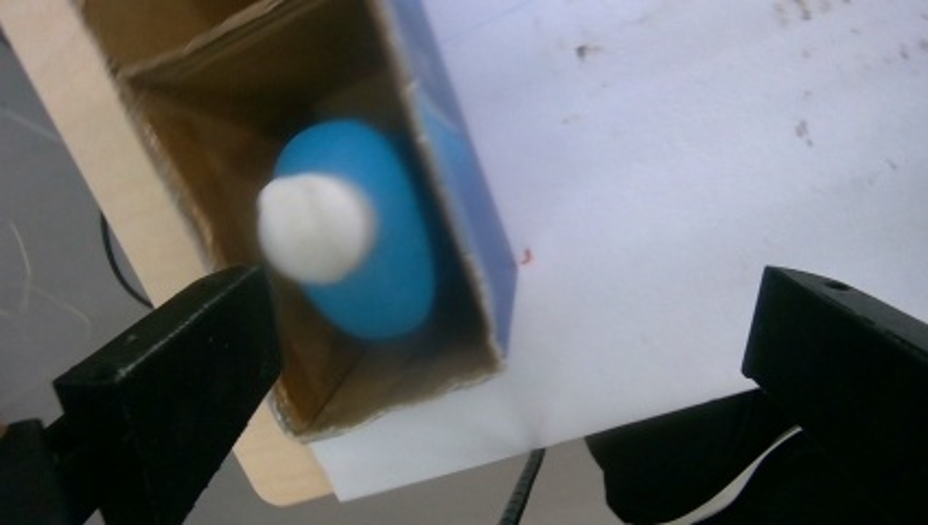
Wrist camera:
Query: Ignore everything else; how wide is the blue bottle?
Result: around 5.2 cm
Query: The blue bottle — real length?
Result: around 7.6 cm
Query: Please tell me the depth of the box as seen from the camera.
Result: around 16.7 cm
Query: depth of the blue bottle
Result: around 14.4 cm
